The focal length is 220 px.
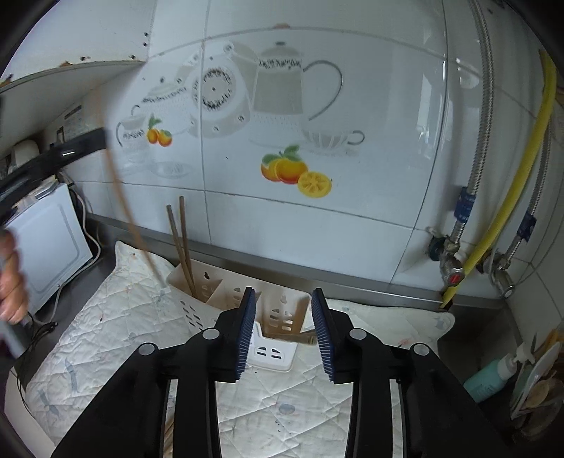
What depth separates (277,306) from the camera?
0.296 metres

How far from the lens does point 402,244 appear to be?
0.957 feet

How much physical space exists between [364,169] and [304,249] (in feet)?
0.515

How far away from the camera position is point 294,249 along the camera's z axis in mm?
351

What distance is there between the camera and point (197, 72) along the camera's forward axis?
0.747 ft

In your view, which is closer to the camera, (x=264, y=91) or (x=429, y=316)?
(x=264, y=91)

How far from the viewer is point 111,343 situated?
11.38 inches

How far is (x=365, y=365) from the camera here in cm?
6.1

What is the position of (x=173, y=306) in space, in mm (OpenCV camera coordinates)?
(-221, 138, 393)

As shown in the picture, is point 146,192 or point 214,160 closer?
point 214,160

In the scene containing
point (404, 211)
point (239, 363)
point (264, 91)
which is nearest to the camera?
point (239, 363)

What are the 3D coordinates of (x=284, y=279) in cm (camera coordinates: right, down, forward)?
(0.6, 6.6, 35.8)

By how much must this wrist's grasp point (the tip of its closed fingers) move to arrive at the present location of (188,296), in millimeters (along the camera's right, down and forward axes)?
(-120, 37, 126)

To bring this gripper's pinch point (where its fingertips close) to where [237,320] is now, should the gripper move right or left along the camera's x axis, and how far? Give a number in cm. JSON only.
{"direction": "left", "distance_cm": 2.1}

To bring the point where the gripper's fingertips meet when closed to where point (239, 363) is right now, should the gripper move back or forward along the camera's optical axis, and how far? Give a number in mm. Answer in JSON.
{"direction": "back", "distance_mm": 59}

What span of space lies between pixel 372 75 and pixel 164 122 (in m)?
0.317

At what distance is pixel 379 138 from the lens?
8.93 inches

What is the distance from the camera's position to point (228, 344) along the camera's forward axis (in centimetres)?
7.7

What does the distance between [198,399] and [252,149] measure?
288 millimetres

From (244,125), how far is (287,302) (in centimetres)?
25.0

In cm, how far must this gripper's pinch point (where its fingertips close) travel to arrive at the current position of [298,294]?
15.4

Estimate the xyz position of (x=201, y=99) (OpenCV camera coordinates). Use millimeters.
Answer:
(-115, -204, 252)

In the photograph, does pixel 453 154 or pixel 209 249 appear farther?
pixel 209 249

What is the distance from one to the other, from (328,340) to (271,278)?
0.285 metres

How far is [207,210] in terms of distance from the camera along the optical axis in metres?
0.357

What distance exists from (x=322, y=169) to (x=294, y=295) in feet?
0.559

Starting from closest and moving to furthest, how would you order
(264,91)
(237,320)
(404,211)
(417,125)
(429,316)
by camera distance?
(237,320)
(417,125)
(264,91)
(404,211)
(429,316)
